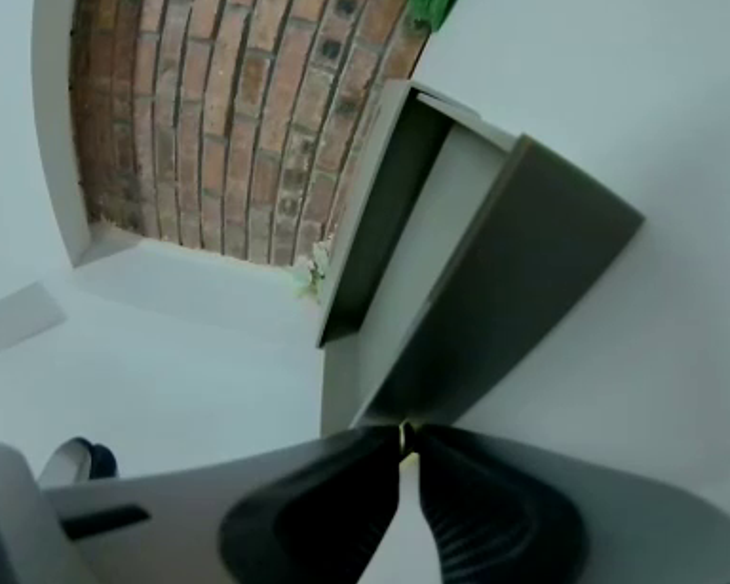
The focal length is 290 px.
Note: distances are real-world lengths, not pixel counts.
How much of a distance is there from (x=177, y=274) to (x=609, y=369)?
78.6 cm

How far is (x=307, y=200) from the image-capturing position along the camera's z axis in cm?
59.8

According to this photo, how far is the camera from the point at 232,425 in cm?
59.9

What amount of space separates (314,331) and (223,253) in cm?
31.4

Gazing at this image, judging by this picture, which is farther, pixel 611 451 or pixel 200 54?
pixel 200 54

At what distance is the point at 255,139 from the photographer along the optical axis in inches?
20.05

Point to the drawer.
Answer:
(506, 276)

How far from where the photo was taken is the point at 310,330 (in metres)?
0.65

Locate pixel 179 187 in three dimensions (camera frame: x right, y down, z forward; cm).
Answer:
(-42.1, -22.9, 57.9)

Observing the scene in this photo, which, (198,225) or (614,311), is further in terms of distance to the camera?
(198,225)

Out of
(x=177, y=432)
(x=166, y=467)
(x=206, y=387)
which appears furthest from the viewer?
(x=206, y=387)

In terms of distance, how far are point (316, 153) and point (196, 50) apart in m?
0.30

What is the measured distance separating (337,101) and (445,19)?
0.23 meters

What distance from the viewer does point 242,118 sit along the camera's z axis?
48.1cm

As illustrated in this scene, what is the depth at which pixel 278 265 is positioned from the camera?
72.4 centimetres

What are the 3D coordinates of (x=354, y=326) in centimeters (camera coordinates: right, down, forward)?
(-1.0, 3.3, 27.6)

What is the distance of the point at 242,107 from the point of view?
46.7 cm

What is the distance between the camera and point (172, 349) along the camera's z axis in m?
0.65
